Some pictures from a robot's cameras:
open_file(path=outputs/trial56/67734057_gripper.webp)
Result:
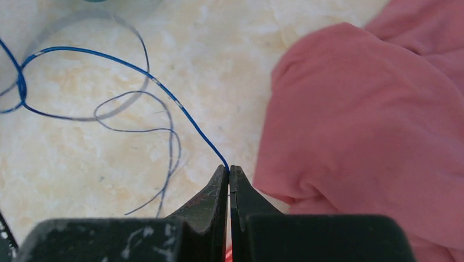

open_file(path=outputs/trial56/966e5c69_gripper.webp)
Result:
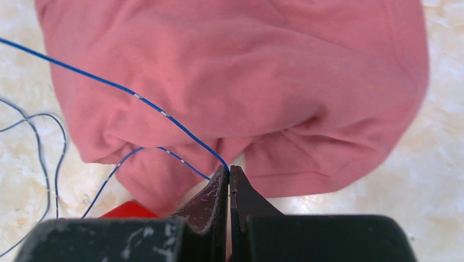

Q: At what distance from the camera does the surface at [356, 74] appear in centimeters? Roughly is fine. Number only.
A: 16
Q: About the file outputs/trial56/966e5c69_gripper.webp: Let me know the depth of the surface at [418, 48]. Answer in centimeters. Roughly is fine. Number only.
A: 19
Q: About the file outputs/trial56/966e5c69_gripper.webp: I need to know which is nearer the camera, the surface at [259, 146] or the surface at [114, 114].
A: surface at [114, 114]
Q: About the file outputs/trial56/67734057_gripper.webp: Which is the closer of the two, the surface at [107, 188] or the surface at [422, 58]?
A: surface at [422, 58]
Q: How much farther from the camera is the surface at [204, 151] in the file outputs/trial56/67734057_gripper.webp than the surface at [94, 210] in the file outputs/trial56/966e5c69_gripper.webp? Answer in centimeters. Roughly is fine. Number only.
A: 4
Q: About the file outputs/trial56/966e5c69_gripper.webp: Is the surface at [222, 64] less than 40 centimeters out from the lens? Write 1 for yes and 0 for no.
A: 1
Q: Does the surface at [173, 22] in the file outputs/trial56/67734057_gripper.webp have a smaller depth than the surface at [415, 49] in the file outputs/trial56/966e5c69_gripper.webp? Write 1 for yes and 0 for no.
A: 0
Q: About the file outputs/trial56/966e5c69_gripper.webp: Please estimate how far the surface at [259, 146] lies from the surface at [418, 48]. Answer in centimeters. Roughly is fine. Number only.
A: 14
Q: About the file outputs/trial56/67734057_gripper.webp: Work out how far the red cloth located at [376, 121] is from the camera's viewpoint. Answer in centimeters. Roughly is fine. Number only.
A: 20
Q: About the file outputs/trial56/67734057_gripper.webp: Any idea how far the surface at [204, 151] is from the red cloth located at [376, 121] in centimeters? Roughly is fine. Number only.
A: 18
